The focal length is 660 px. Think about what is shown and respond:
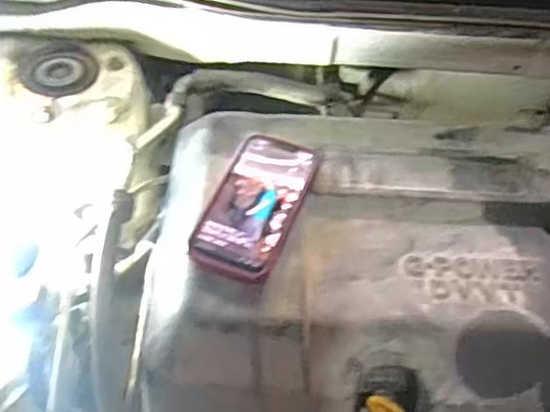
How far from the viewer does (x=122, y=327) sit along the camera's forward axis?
703 millimetres

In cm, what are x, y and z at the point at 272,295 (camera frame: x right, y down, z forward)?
(-0.2, 7.4, 54.4)

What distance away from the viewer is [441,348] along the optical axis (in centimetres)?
53.9

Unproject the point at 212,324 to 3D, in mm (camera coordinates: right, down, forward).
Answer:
(-51, 97, 532)

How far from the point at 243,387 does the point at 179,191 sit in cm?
19.7

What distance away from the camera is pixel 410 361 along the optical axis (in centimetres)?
54.4

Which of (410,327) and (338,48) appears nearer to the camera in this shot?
(410,327)

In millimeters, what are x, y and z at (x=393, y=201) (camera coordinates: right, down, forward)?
(110, -4, 615)

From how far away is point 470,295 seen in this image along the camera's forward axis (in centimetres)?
56.1

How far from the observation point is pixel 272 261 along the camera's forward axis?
558 millimetres

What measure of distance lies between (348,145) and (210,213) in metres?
0.16

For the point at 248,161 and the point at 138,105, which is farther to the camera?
the point at 138,105

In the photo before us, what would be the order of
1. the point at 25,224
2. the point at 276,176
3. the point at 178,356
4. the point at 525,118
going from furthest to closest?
the point at 525,118 > the point at 25,224 > the point at 276,176 > the point at 178,356

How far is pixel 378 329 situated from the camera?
0.54 m

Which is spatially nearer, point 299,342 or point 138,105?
point 299,342

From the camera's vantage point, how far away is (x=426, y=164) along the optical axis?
647mm

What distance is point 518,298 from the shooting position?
0.56 metres

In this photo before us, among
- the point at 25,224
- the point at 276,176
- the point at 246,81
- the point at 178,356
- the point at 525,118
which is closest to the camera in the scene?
the point at 178,356

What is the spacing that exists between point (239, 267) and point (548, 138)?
0.35 metres

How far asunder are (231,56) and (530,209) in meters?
0.41

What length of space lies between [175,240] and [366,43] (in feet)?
1.09

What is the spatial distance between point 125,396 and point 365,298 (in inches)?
11.07

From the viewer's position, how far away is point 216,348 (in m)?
0.53
